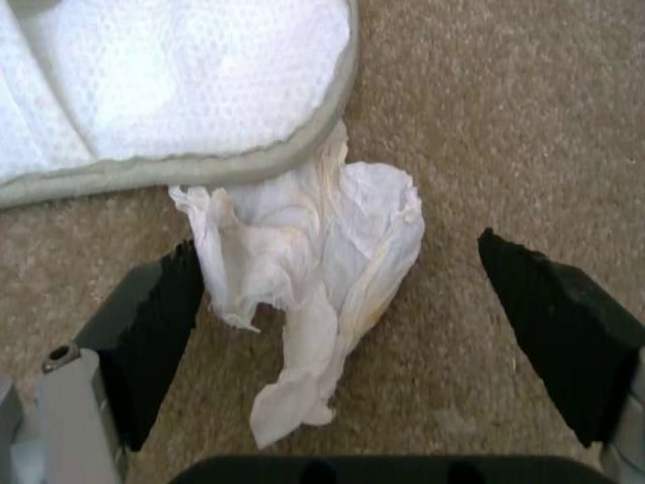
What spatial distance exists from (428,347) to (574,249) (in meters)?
0.077

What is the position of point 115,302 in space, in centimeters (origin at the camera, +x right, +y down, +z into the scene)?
(-5.1, 1.1, 8.0)

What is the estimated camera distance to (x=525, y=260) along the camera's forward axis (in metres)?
0.099

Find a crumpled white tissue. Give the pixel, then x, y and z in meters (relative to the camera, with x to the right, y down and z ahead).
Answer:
[316,269], at (-0.002, 0.007, 0.124)

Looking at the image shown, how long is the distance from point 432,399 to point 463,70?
0.122 m

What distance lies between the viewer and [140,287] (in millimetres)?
85

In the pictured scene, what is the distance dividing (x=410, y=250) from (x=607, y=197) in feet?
0.343

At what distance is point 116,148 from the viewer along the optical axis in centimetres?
12.8

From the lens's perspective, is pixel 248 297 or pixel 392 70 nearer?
pixel 248 297

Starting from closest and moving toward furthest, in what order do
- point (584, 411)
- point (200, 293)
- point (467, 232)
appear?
point (584, 411) → point (200, 293) → point (467, 232)

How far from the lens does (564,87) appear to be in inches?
6.66

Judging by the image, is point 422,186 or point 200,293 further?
point 422,186

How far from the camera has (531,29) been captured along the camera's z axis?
17.7 centimetres

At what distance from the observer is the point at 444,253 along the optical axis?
0.467 feet

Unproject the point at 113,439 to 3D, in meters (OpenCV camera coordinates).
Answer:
(-0.041, 0.029, 0.064)

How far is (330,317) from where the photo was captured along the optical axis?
0.119 m

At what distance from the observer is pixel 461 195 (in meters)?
0.150

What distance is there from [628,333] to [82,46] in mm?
184
